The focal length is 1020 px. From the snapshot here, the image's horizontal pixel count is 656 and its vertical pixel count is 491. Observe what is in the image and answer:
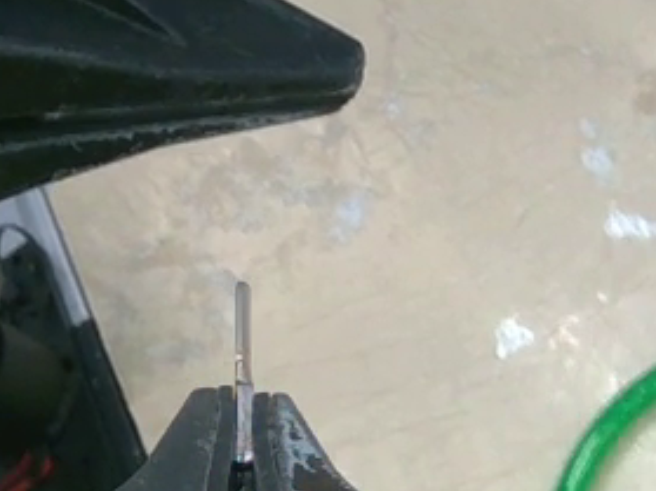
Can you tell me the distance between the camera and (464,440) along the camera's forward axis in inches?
17.29

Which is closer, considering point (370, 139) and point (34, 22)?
point (34, 22)

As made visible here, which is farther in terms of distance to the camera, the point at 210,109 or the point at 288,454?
the point at 210,109

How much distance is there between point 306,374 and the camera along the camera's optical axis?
0.484 m

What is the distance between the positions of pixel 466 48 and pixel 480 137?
5.5cm

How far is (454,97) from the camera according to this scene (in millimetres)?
519

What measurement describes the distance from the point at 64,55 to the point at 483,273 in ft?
1.054

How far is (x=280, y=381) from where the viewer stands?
48.8cm

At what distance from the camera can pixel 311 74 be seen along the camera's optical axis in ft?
0.636

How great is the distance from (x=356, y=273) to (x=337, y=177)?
0.058 m

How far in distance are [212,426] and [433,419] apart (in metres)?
0.336

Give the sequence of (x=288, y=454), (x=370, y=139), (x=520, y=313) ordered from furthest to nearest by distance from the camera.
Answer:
(x=370, y=139)
(x=520, y=313)
(x=288, y=454)

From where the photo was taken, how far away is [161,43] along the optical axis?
184 millimetres

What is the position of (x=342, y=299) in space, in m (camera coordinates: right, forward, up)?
(0.006, 0.494, -0.026)

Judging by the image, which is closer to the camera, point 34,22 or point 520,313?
point 34,22

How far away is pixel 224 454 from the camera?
112 mm

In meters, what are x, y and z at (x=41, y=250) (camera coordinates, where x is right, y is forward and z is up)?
(-0.166, 0.581, -0.003)

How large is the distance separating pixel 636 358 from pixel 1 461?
312 millimetres

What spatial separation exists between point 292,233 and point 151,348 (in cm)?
9.5

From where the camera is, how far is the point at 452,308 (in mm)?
468

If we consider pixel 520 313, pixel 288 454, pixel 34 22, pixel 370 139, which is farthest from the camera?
pixel 370 139

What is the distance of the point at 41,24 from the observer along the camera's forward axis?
176 millimetres

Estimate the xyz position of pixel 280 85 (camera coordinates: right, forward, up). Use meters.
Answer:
(-0.009, 0.192, 0.030)
